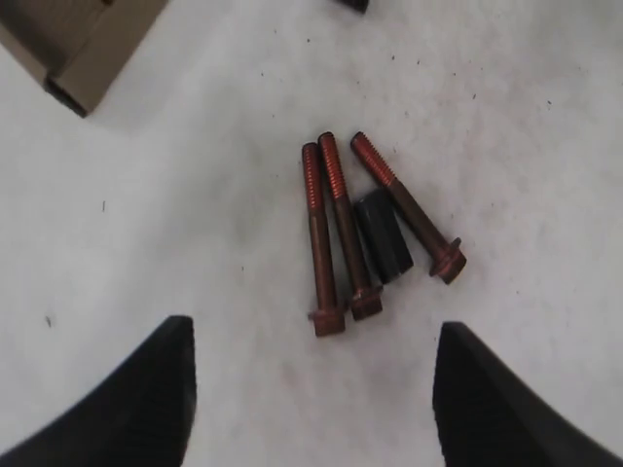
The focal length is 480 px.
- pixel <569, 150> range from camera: 26.9 centimeters
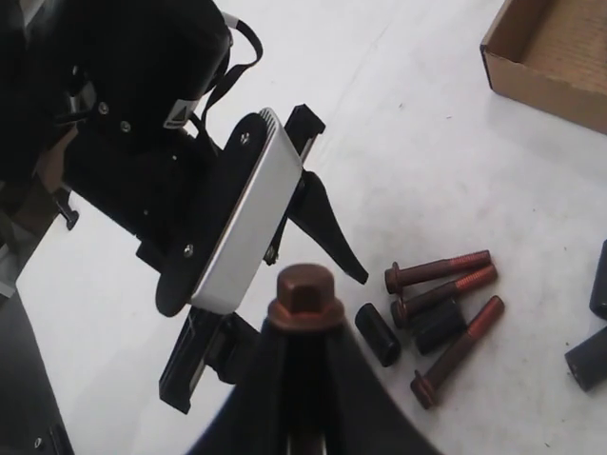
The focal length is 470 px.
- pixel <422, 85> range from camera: 39.4 centimeters
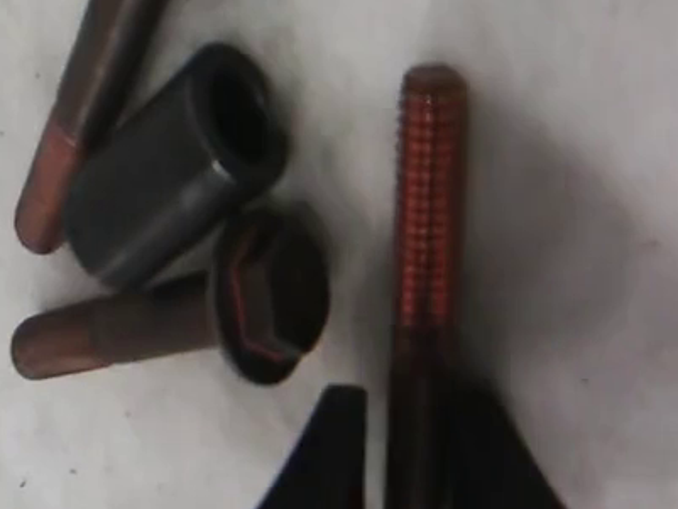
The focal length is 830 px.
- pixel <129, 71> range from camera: 12.7 centimeters
